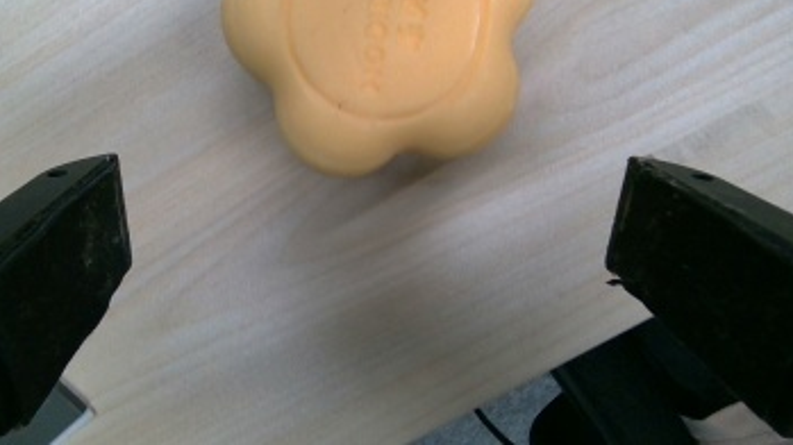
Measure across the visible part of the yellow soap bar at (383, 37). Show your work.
Actual size ≈ 5.6 cm
Endpoints: (228, 37), (510, 37)
Apparent size = 510 - 228 = 282 px
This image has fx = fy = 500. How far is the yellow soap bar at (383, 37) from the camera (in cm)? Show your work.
Depth = focal length × actual size / apparent size = 500 × 5.6 / 282 = 9.9 cm
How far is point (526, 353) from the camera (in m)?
0.144
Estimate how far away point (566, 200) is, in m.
0.136
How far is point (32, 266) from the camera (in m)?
0.066
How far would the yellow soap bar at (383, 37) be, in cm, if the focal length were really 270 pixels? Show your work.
Depth = focal length × actual size / apparent size = 270 × 5.6 / 282 = 5.4 cm
